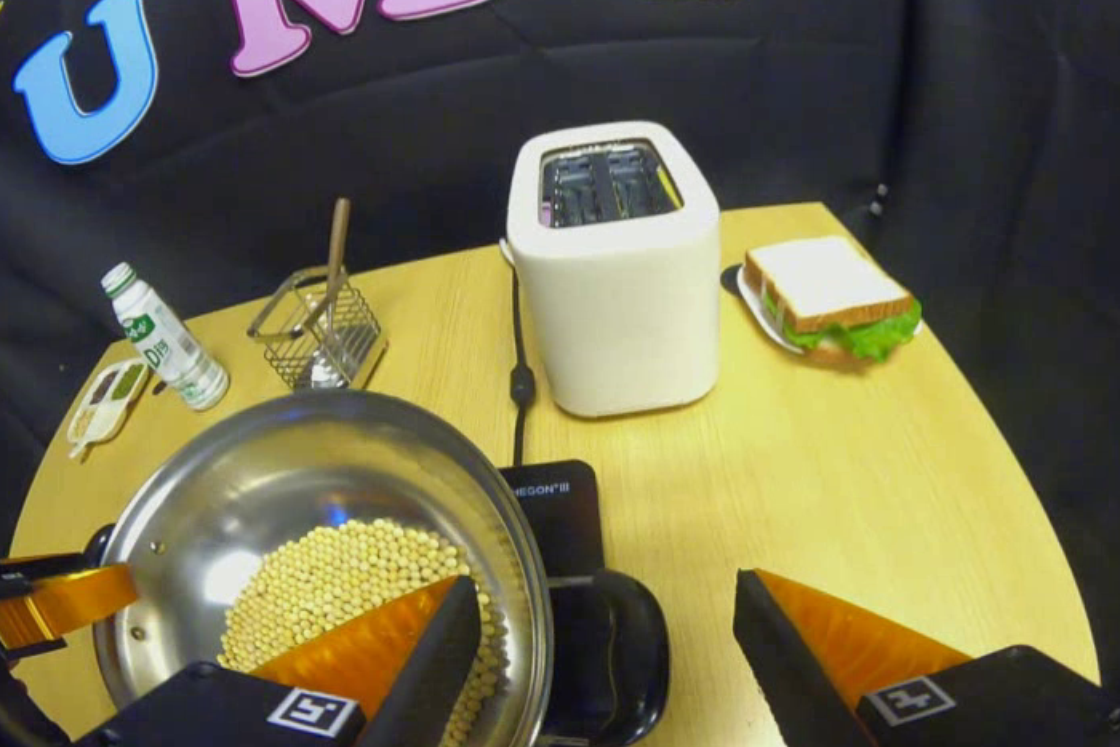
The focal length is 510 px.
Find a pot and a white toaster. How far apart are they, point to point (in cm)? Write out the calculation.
Pot: at (276, 479), depth ≈ 24.9 cm
White toaster: at (615, 271), depth ≈ 26.8 cm
Difference across the image ≈ 23.6 cm
Depth difference = 26.8 - 24.9 = 1.9 cm
Total distance = √(difference across the image² + depth difference²) = √(23.6² + 1.9²) = 23.7 cm
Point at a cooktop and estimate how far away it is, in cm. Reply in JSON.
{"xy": [564, 511], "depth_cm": 26.7}
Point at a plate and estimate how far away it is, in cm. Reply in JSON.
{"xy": [759, 312], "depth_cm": 40.8}
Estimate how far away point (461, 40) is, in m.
0.505
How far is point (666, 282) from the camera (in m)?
0.276
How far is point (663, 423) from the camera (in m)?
0.361
